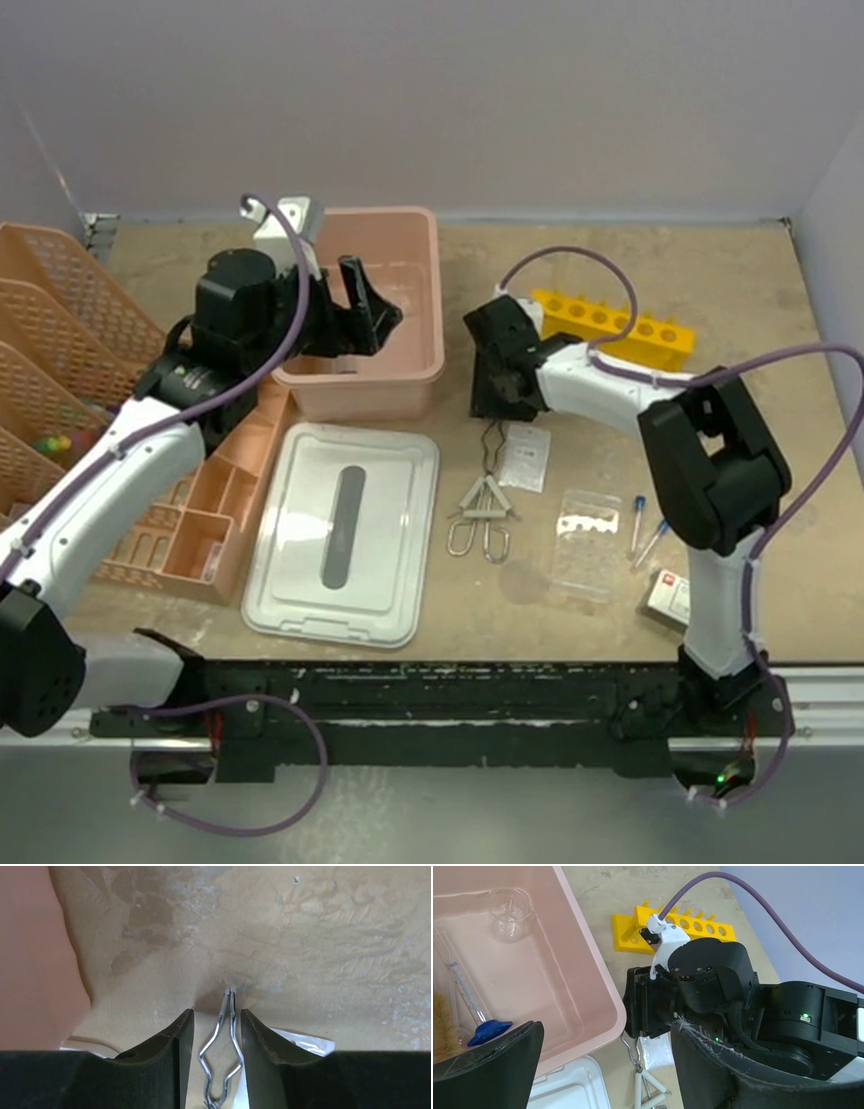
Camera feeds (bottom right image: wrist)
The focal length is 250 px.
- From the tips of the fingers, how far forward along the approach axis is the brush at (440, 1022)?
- 8.5 cm.
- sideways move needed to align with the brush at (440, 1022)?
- 20.5 cm left to line up with the brush at (440, 1022).
